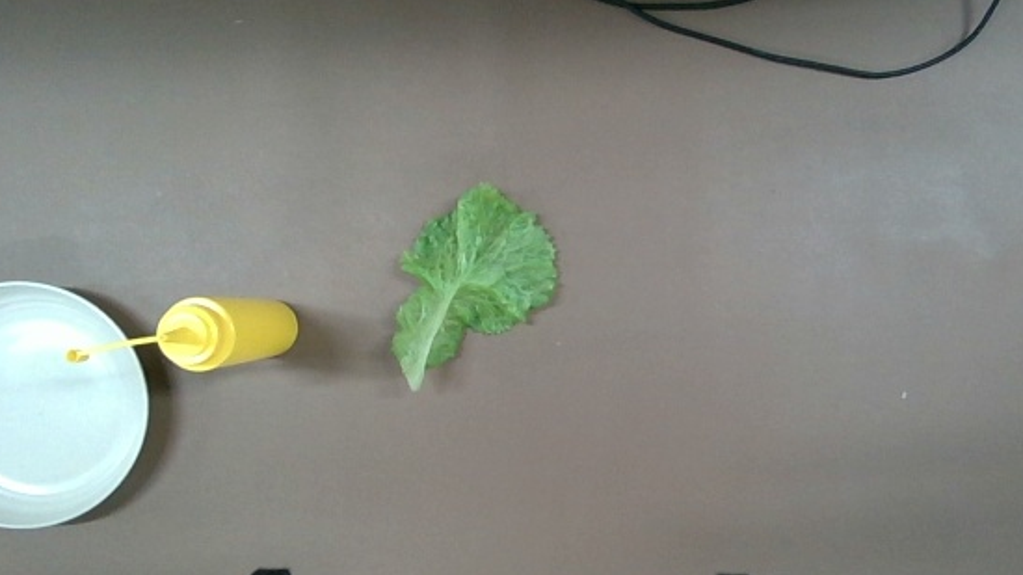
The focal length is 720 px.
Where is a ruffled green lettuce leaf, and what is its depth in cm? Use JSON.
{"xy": [477, 280], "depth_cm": 58.3}
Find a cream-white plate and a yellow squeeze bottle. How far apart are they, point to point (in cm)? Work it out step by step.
Cream-white plate: pixel (39, 406), depth ≈ 58.9 cm
Yellow squeeze bottle: pixel (229, 334), depth ≈ 46.4 cm
Difference in the image plane ≈ 22.4 cm
Depth difference = 58.9 − 46.4 = 12.5 cm
Total distance = √(difference in the image plane² + depth difference²) = √(22.4² + 12.5²) = 25.7 cm
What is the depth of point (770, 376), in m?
0.615
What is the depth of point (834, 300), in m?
0.615
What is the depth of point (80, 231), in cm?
59.4
